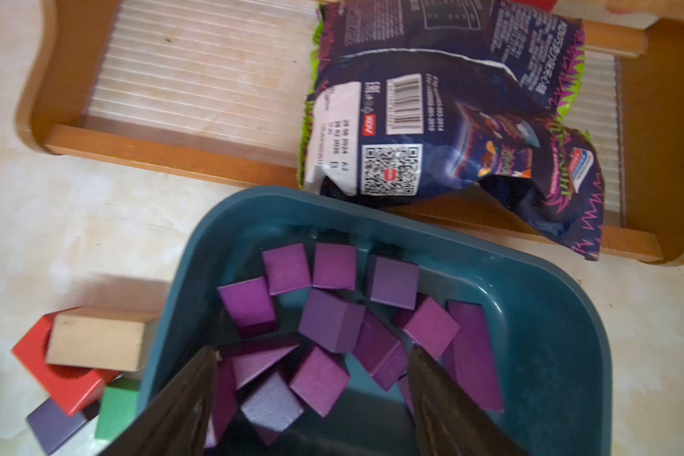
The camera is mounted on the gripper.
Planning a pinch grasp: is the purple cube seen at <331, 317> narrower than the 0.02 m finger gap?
No
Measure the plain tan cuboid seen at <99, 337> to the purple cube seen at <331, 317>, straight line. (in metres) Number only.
0.154
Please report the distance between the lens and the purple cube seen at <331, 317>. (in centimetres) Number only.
17.7
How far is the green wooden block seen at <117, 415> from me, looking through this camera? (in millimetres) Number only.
179
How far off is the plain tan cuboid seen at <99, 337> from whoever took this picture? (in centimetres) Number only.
17.4
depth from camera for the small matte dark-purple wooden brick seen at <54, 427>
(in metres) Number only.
0.173
